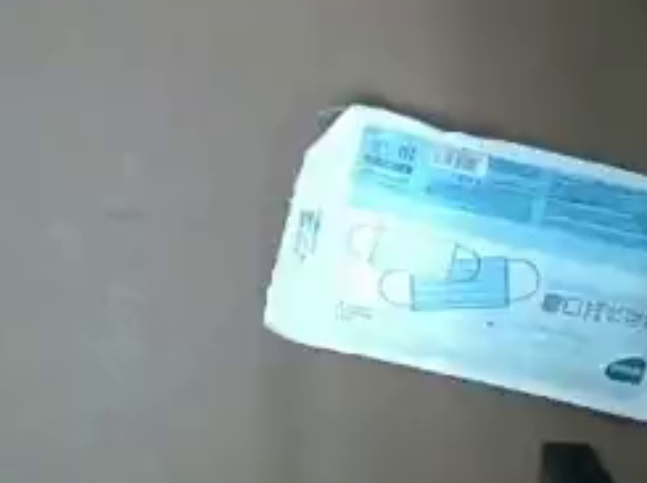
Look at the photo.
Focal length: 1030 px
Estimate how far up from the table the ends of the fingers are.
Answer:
roughly 446 millimetres
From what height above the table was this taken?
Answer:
roughly 595 millimetres
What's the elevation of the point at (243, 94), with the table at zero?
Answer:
roughly 0 millimetres
